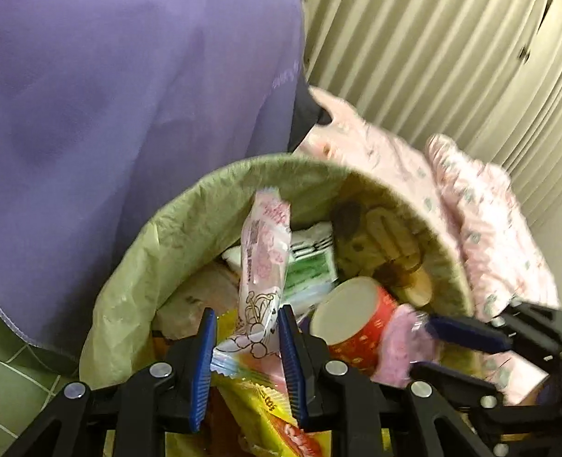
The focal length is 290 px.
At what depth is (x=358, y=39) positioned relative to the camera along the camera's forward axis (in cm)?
123.3

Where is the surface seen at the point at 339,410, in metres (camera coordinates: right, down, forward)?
(0.016, 0.045, 0.060)

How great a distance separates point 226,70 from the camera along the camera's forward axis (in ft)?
0.771

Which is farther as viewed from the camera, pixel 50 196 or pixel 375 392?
pixel 50 196

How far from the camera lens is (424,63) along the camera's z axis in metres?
1.163

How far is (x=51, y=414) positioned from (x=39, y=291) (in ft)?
0.312

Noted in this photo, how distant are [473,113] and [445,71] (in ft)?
0.876

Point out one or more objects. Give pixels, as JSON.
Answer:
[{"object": "pale green liner bag", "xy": [127, 295]}, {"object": "pink printed wrapper", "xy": [265, 253]}]

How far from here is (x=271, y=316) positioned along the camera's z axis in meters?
0.119

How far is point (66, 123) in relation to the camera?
0.329 feet

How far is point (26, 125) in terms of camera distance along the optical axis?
0.082 m

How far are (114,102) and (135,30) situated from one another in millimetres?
71

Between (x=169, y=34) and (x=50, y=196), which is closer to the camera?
(x=50, y=196)

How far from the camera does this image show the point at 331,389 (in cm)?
6.8

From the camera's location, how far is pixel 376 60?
4.186ft

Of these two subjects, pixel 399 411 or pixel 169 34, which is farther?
pixel 169 34

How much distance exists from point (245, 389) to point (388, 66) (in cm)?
159.9

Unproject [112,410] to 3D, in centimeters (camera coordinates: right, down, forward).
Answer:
(-4.2, 4.6, 5.3)
